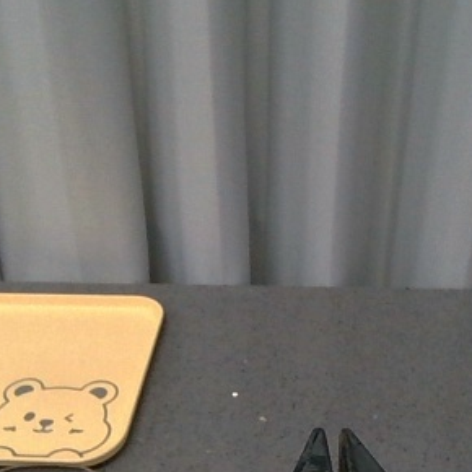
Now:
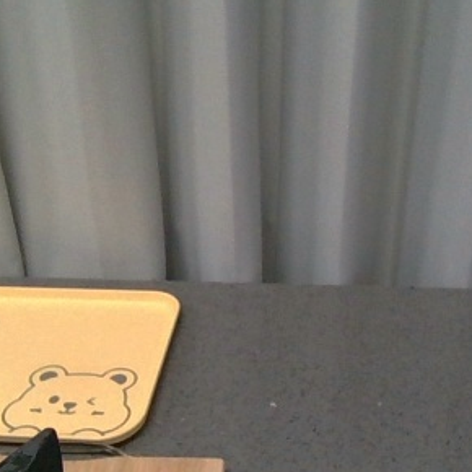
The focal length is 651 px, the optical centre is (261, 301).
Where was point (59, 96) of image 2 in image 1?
[31, 91]
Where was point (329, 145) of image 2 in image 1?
[319, 141]
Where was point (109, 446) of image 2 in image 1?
[88, 469]
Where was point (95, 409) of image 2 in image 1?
[73, 426]
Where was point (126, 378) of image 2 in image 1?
[106, 391]
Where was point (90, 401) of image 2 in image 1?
[68, 417]
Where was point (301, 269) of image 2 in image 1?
[291, 270]
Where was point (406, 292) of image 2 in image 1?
[400, 293]
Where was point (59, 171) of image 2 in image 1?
[34, 171]
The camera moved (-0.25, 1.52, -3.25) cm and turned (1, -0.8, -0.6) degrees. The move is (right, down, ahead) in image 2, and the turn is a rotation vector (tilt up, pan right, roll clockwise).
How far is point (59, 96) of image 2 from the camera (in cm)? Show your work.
Match in image 1: (31, 91)
Lens distortion: small
Without the rotation = (31, 91) rotated by (-1, 0.8, 0.6) degrees = (45, 102)
Shift in x = 45 - 59 = -14 px
Pixels from centre = 45 - 261 = -216 px
Depth = (focal length * move right - pixels from centre * move ahead) / shift = (651 * (-0.25) - (-216) * (-3.25)) / (-14) = (-162.75 - 702) / (-14) = -864.75 / (-14) = 61.8 cm
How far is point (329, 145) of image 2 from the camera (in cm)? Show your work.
Match in image 1: (319, 141)
Lens distortion: small
Without the rotation = (319, 141) rotated by (-1, 0.8, 0.6) degrees = (330, 153)
Shift in y = 153 - 145 = 8 px, too small to triangulate
Depth ≈ 66.5 cm
